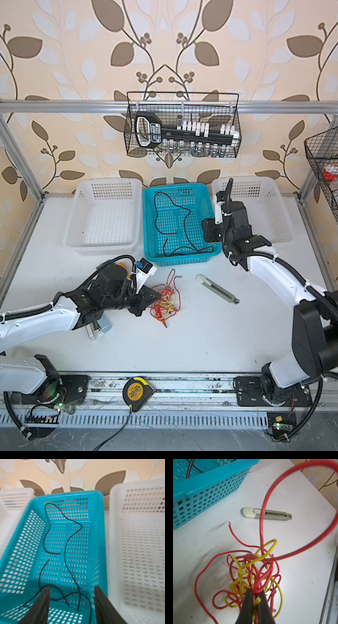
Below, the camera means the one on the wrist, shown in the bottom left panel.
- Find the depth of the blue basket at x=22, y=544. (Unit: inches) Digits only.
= 11.4
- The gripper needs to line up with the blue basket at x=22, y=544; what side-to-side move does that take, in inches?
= left 6.0
